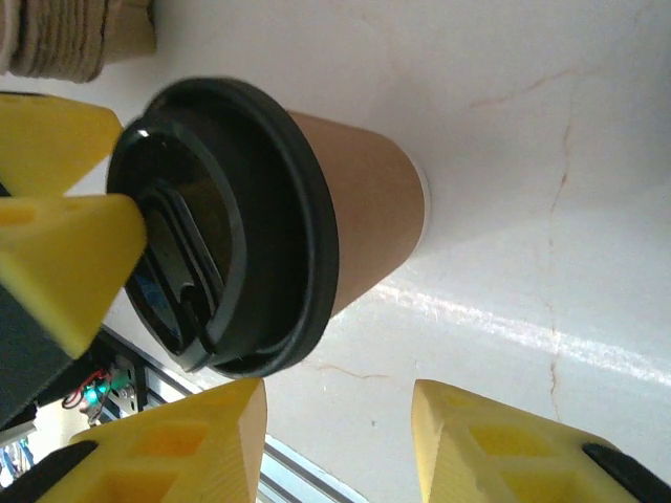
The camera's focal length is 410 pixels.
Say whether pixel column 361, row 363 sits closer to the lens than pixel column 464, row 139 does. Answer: Nope
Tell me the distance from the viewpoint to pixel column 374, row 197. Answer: 13.2 centimetres
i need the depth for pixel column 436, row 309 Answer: 18.4 centimetres
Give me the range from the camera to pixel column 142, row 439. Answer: 6.7 centimetres
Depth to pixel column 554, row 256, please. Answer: 15.0 centimetres
